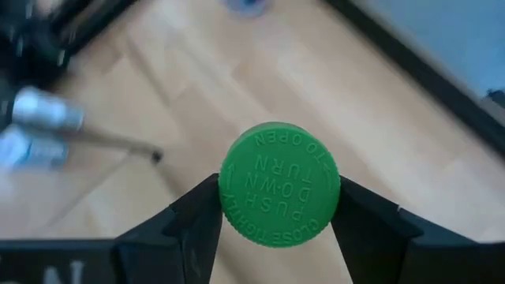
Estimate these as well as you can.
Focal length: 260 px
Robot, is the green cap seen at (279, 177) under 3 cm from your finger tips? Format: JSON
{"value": true}
